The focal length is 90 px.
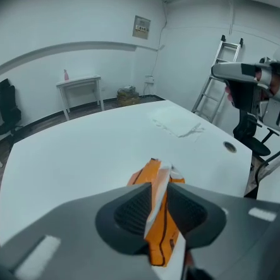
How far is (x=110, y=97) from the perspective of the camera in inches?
82.18

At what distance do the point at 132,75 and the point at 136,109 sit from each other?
6.793ft

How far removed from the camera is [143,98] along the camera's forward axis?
243.3 centimetres

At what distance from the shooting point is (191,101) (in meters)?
1.719

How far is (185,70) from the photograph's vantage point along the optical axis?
4.961 ft

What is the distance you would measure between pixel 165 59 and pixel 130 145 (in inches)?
95.97

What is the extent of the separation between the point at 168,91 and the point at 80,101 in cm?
197.1

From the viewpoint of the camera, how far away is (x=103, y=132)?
314 millimetres

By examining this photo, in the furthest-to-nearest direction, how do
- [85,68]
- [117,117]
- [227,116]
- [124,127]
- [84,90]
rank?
[84,90]
[85,68]
[227,116]
[117,117]
[124,127]

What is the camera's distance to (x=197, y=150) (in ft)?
0.830

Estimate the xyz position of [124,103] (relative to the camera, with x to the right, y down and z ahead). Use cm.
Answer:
(-34.7, -76.8, 196.0)

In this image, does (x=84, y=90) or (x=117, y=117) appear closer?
(x=117, y=117)

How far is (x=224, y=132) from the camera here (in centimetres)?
32.9

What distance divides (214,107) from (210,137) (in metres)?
1.626

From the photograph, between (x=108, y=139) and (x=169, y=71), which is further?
(x=169, y=71)

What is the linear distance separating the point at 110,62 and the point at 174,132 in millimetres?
2123

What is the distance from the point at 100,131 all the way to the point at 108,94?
6.787 feet

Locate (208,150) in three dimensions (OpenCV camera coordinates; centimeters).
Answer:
(21.6, 3.6, 25.1)

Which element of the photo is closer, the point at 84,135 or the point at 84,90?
the point at 84,135

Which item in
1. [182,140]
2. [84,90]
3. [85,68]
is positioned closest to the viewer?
[182,140]

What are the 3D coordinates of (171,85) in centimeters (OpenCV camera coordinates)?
(69.2, -126.8, 193.1)

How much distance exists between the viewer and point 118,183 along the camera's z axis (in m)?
0.193

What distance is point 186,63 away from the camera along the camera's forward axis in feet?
4.688
